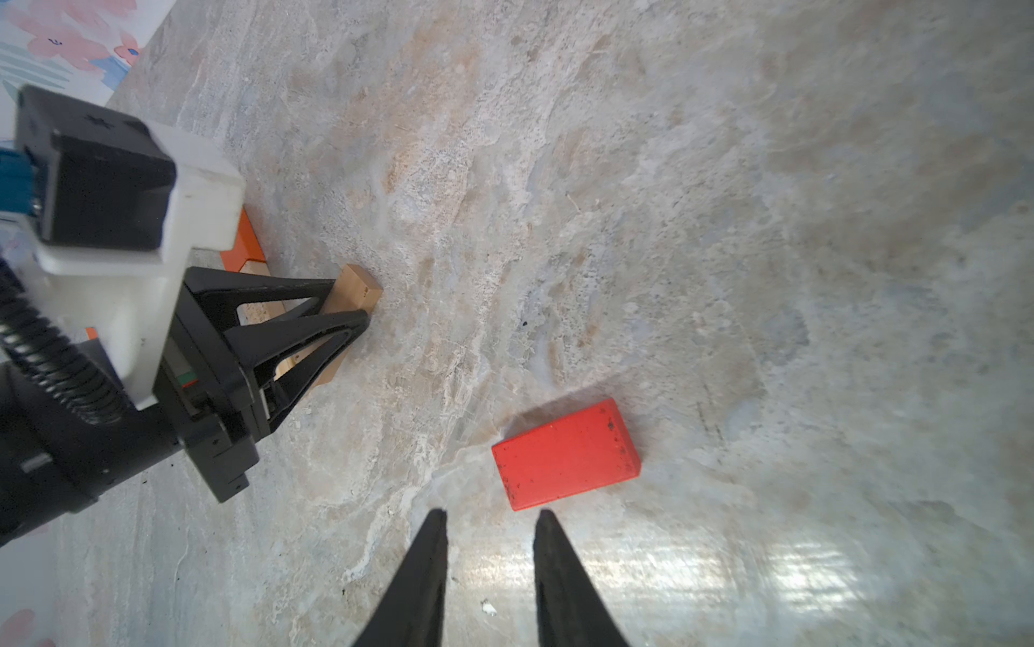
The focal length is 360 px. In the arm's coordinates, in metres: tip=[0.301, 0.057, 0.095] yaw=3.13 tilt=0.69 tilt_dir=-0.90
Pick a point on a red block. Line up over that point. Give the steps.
Red block: at (576, 454)
Where the gripper would land: (571, 457)
Offset right in the image: about 0.002 m
Offset up in the image: about 0.001 m
Image right, in the arm's axes = (cos(yaw), sin(yaw)) = (cos(3.13), sin(3.13)) = (-1.000, 0.012)
Image up, in the arm's axes = (-sin(yaw), cos(yaw)) = (-0.012, -1.000)
Move = offset right * image right + offset up * image up = 0.002 * (-1.000, 0.012) + 0.001 * (-0.012, -1.000) = (-0.002, -0.001) m
New position = tip + move = (0.301, 0.057) + (-0.002, -0.001) = (0.299, 0.056) m
Length of the move = sqrt((-0.002)^2 + (-0.001)^2) = 0.002 m
Lined up before the move (within 0.02 m)? 0.002 < 0.02, so yes
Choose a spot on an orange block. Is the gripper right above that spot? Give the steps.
Orange block: at (245, 250)
Where the gripper would land: (571, 457)
Offset right in the image: about -0.251 m
Offset up in the image: about 0.110 m
Image right, in the arm's axes = (cos(yaw), sin(yaw)) = (cos(3.13), sin(3.13)) = (-1.000, 0.012)
Image up, in the arm's axes = (-sin(yaw), cos(yaw)) = (-0.012, -1.000)
Move = offset right * image right + offset up * image up = -0.251 * (-1.000, 0.012) + 0.110 * (-0.012, -1.000) = (0.250, -0.113) m
New position = tip + move = (0.301, 0.057) + (0.250, -0.113) = (0.551, -0.056) m
Length of the move = sqrt(0.250^2 + (-0.113)^2) = 0.274 m
Lined up (within 0.02 m)? 0.274 >= 0.02, so no
